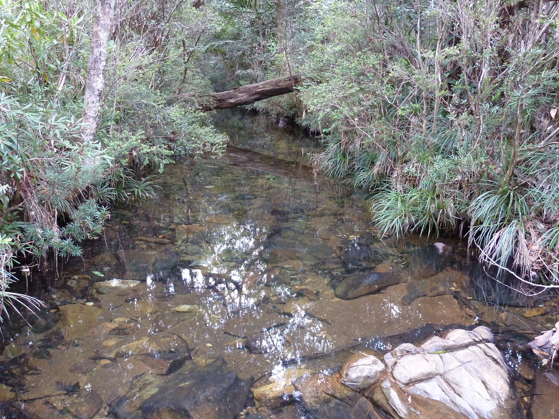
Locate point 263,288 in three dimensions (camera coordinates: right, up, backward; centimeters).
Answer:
(-21, -98, -495)

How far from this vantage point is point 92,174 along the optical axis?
15.6 ft

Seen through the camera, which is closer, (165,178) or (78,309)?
(78,309)

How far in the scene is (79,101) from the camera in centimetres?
557

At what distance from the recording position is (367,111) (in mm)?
7590

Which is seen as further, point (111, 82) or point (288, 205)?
point (288, 205)

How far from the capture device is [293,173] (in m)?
10.6

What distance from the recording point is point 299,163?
1172cm

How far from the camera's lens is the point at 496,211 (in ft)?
17.5

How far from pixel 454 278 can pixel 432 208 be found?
127 centimetres

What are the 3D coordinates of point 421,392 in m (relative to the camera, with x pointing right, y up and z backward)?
(1.09, -1.41, -3.14)

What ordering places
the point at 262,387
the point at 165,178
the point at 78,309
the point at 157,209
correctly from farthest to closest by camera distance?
the point at 165,178 > the point at 157,209 > the point at 78,309 > the point at 262,387

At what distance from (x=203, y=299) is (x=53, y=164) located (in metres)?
2.24

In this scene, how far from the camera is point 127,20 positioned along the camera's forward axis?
7973 millimetres

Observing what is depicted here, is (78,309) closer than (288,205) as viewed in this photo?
Yes

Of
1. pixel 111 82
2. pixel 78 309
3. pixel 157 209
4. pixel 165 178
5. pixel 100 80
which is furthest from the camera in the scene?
pixel 165 178

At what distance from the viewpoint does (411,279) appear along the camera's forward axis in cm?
521

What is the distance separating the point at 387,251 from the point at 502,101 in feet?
8.43

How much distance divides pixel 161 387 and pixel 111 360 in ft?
2.04

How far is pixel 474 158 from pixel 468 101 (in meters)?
1.29

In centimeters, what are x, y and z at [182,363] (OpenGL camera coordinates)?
(-89, -140, -359)

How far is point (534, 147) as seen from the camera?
514 centimetres

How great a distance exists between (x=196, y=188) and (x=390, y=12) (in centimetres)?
545
